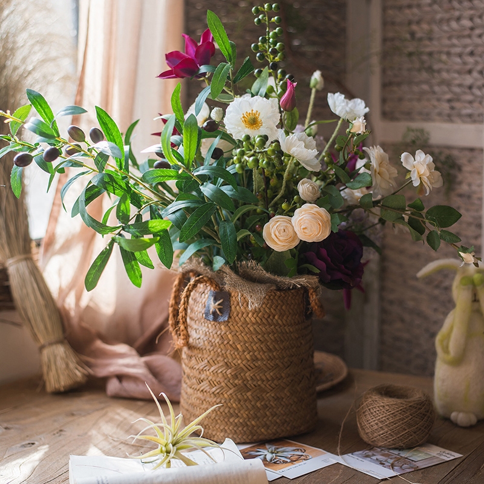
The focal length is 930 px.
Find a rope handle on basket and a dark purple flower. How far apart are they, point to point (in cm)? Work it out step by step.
Rope handle on basket: at (183, 305), depth ≈ 126.8 cm
Dark purple flower: at (338, 261), depth ≈ 123.0 cm
Difference in the image plane ≈ 21.5 cm
Depth difference = 126.8 - 123.0 = 3.8 cm
Total distance = sqrt(difference in the image plane^2 + depth difference^2) = sqrt(21.5^2 + 3.8^2) = 21.8 cm
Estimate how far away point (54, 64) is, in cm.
151.7
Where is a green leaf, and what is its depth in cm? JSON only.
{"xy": [111, 134], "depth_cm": 116.7}
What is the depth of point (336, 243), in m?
1.240
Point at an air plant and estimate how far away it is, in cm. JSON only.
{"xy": [173, 437], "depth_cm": 115.9}
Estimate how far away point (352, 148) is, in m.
1.214
